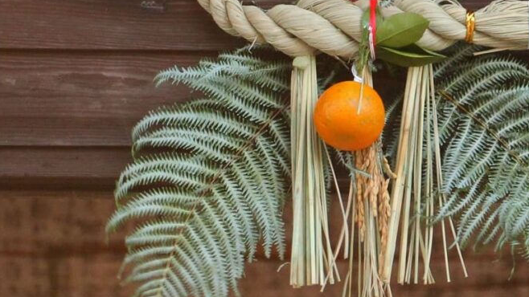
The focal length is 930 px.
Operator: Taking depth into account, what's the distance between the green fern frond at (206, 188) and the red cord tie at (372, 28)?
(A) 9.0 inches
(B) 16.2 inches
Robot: A
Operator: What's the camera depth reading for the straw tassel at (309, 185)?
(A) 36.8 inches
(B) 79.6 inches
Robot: A
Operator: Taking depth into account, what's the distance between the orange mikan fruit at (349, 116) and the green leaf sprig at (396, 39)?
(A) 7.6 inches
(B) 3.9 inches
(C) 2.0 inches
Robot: B
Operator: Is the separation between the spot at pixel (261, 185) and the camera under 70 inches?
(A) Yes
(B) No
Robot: A
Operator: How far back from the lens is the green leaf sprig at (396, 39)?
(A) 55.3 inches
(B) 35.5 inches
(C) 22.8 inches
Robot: B
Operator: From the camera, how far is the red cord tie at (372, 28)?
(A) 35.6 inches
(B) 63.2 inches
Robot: A
